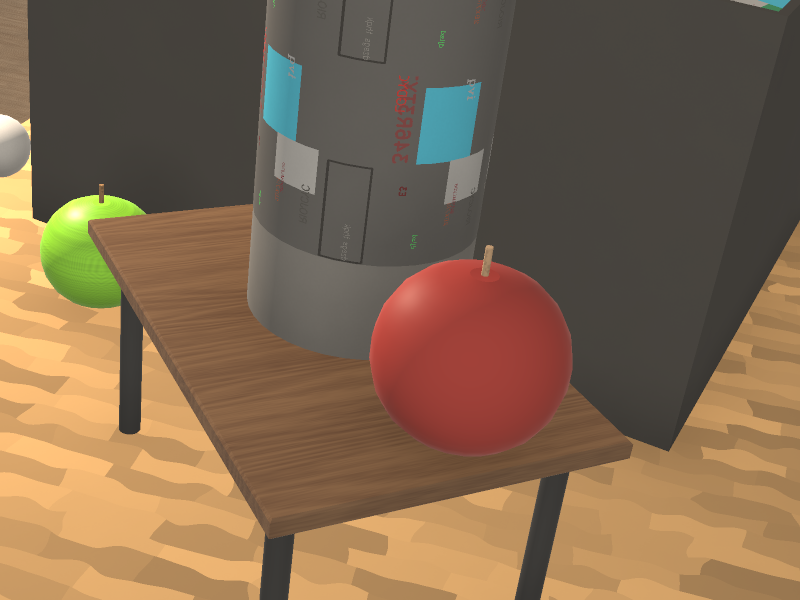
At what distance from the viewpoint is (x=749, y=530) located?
0.57m

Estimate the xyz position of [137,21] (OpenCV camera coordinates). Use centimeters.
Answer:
(-13.9, -14.8, 66.3)

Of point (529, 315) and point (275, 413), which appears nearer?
point (529, 315)

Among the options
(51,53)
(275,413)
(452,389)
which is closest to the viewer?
(452,389)

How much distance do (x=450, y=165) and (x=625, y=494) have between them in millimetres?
217

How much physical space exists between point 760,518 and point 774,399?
0.366 ft

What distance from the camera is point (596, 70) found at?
55.9 centimetres

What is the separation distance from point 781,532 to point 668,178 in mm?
170

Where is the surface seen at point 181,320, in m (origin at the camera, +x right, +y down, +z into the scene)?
(-0.084, 0.008, 0.480)

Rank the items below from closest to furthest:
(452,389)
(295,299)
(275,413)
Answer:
(452,389) < (275,413) < (295,299)

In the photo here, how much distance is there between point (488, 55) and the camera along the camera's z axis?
43.1cm

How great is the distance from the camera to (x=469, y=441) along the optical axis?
39.9 cm

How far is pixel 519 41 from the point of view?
0.57 m

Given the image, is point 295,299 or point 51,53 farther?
point 51,53

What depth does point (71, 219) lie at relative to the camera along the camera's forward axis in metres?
0.64

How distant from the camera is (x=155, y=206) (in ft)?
2.32

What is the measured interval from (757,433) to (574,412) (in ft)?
0.73

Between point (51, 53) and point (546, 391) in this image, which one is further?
point (51, 53)

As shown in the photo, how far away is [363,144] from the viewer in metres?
0.43

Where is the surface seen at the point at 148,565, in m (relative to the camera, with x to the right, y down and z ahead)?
(-0.101, 0.107, 0.503)

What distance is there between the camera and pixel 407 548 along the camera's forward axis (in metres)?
0.53

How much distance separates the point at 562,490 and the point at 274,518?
0.421 feet

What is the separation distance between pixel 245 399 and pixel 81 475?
14.5cm
